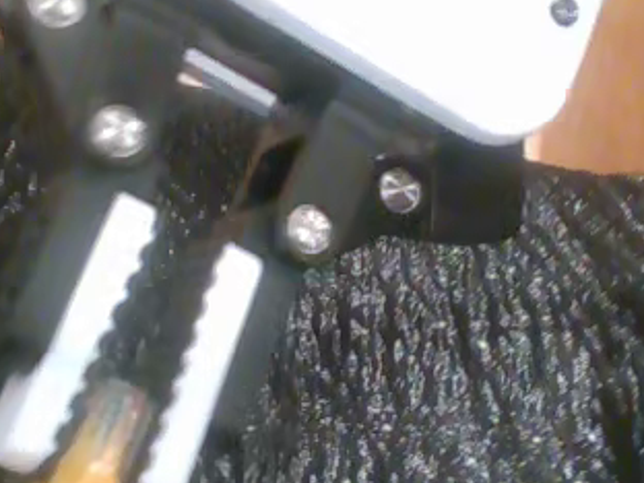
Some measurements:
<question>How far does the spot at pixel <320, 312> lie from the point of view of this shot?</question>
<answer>The depth is 0.492 meters.</answer>
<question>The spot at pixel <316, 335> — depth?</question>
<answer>Around 0.489 meters.</answer>
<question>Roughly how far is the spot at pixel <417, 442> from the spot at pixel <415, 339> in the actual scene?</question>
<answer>Around 0.041 meters.</answer>
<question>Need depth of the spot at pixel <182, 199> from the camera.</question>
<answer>Somewhere near 0.491 meters.</answer>
